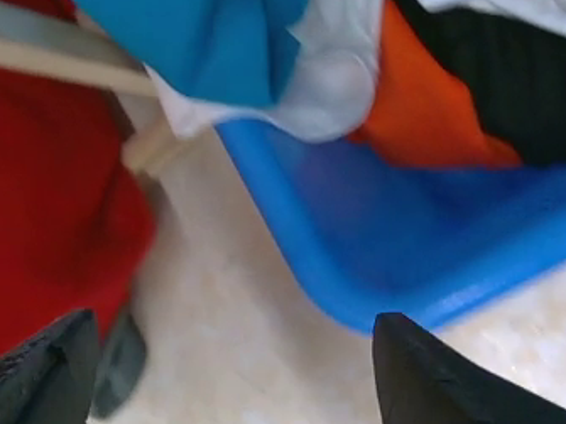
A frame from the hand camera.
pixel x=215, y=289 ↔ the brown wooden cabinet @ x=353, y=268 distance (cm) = not found
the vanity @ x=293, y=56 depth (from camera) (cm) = can't see any vanity
blue bin position in the image = x=506, y=233
